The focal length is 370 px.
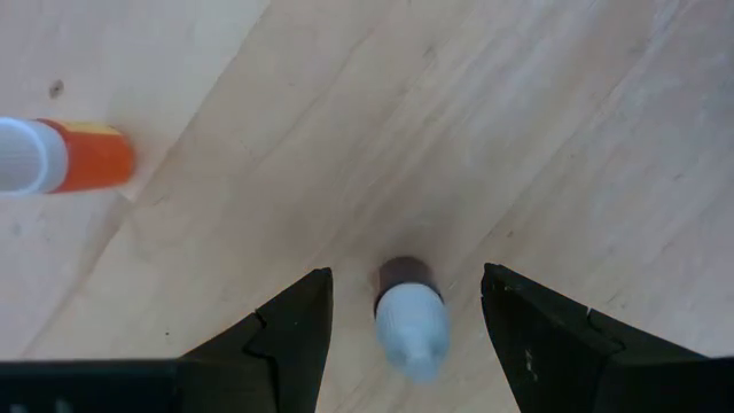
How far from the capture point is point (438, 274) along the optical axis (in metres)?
0.12

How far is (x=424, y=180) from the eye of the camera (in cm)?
11.3

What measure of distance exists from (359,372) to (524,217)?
0.07 metres

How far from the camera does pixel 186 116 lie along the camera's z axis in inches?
4.36

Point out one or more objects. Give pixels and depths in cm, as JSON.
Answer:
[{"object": "orange bottle", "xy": [69, 160], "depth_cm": 9.0}, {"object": "small food coloring bottle", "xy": [410, 316], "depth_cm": 8.7}]

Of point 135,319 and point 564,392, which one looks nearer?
point 564,392

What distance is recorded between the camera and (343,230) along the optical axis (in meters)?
0.12

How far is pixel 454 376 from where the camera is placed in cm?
12.5

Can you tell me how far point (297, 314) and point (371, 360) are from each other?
0.06 metres

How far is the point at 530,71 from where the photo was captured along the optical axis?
0.350 ft

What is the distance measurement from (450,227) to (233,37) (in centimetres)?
8.5

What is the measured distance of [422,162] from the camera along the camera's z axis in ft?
0.37

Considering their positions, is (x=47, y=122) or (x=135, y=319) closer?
(x=47, y=122)

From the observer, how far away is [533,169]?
11.2 cm

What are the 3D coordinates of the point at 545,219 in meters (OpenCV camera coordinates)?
(0.054, 0.003, 0.114)

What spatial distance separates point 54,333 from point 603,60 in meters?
0.20

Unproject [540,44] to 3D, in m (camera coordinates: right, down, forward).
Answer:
(0.049, -0.048, 0.105)

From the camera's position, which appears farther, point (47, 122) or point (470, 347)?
point (470, 347)
